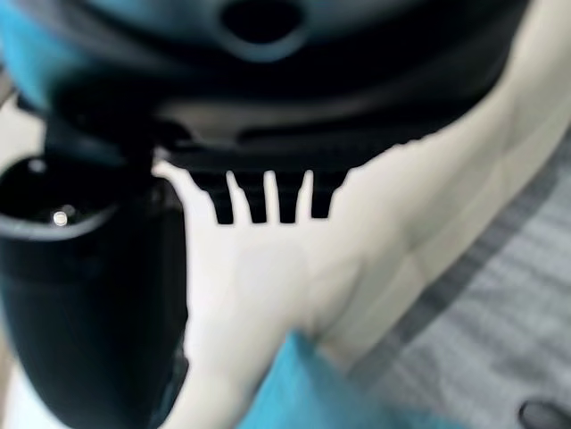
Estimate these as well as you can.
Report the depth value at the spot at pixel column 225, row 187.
11.1 cm.
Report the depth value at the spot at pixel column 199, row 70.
4.4 cm.
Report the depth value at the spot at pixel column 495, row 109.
31.4 cm.
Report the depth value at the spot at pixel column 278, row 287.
30.8 cm.
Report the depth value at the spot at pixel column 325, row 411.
27.8 cm.
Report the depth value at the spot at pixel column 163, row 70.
4.4 cm.
